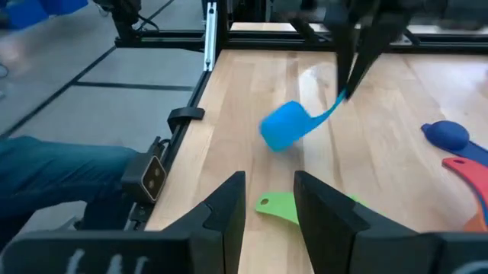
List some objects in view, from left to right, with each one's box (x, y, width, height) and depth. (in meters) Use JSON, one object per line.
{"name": "green measuring spoon", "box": [255, 193, 109, 32], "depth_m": 0.276}
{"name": "dark blue measuring spoon", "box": [421, 120, 67, 47], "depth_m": 0.344}

